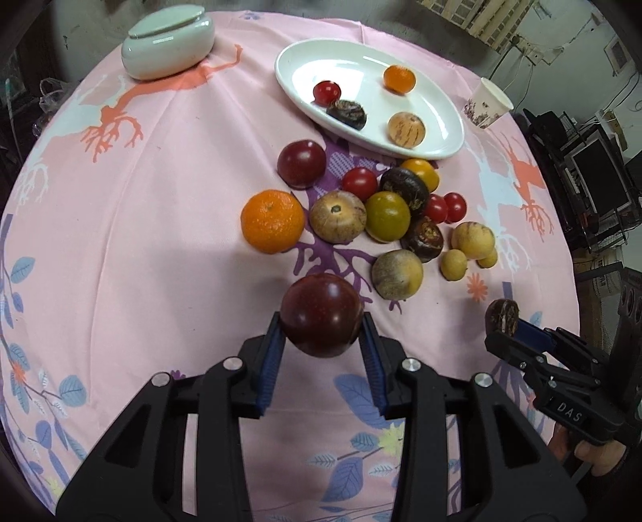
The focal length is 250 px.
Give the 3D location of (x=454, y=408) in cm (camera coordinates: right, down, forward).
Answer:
(4.5, 5.2, 6.3)

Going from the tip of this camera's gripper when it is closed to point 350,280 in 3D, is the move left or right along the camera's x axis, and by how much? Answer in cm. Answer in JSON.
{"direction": "right", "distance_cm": 2.1}

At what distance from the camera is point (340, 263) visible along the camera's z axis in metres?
0.184

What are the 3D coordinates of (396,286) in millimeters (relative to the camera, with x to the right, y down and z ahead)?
(55, 22, 172)

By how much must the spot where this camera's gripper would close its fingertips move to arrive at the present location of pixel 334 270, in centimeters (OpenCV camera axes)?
(1.0, -2.4, 5.2)

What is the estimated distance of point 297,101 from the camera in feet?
0.650

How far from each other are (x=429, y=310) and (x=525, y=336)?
0.098 metres

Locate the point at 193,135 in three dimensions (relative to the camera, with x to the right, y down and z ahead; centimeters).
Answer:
(-12.2, -11.5, 19.3)

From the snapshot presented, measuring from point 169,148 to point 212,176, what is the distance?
0.195ft

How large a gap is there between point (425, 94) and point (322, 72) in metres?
0.163

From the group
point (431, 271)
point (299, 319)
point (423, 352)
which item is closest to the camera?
point (299, 319)

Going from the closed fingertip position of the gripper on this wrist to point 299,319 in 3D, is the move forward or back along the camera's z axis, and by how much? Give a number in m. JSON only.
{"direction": "back", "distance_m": 0.029}

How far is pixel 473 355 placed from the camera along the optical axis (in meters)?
0.195

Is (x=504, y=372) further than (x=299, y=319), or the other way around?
(x=504, y=372)

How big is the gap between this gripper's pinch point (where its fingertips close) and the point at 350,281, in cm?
5.6

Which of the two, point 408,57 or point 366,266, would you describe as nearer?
point 366,266

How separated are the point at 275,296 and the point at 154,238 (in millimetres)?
106

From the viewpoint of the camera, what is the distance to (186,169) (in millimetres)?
182

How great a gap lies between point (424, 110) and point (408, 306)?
0.928 ft

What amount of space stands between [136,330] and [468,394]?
0.198 m

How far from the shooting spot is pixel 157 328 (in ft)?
0.466

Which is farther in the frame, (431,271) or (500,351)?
(431,271)

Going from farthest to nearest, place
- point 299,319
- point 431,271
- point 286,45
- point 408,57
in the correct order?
1. point 408,57
2. point 286,45
3. point 431,271
4. point 299,319

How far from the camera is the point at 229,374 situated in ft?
0.233

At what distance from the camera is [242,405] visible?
6.3 cm

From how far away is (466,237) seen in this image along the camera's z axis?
20.0 cm

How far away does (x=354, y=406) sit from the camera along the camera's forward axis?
0.522 feet
